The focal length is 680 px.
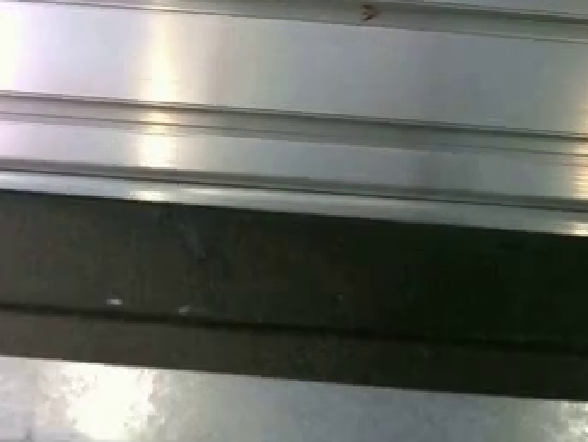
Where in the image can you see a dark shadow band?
[343, 285]

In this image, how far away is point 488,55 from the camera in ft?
0.738

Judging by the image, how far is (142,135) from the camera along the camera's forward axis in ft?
0.764

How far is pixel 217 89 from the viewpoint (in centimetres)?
23.0

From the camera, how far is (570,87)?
0.224m

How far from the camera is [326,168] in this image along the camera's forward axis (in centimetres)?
23.0

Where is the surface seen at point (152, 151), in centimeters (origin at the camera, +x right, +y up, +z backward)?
(-4.8, 2.4, -23.3)

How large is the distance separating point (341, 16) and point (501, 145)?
0.070 m

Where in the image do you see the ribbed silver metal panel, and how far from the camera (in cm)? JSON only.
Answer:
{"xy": [343, 23], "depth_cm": 23.0}

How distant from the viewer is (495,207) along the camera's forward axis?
0.229 meters

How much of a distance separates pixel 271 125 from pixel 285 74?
0.018 meters

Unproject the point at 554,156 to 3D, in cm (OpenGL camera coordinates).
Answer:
(8.9, 2.2, -22.6)

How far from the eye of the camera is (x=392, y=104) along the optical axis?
227 millimetres

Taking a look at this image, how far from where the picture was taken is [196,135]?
23.3 centimetres

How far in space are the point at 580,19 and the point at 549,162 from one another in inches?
1.92

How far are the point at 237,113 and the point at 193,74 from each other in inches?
0.77
